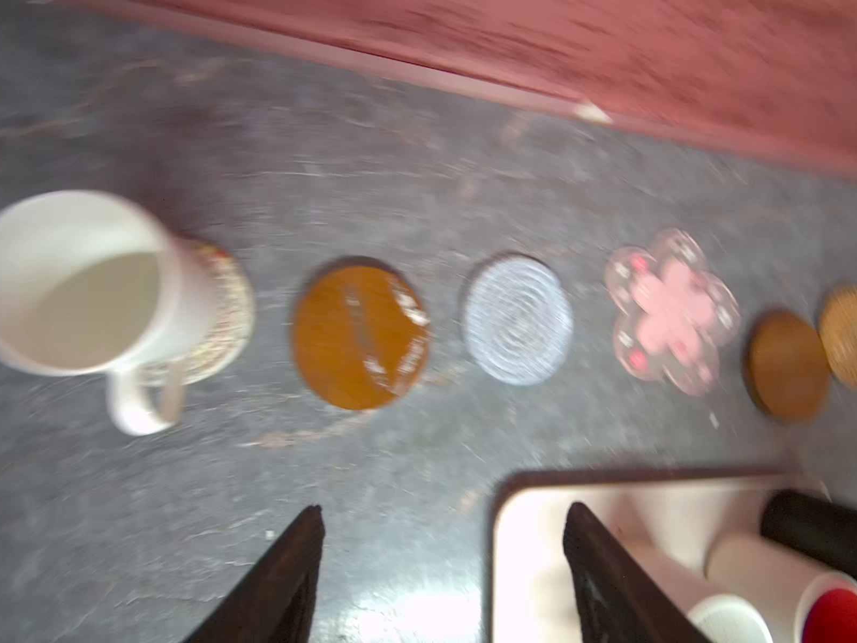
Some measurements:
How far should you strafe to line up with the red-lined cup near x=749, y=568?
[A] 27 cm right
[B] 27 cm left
[A]
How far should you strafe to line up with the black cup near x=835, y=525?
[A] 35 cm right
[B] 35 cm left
[A]
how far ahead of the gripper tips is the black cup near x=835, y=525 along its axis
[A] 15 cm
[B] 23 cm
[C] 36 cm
[A]
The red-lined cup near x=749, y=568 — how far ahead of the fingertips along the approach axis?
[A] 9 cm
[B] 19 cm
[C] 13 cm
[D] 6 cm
[C]
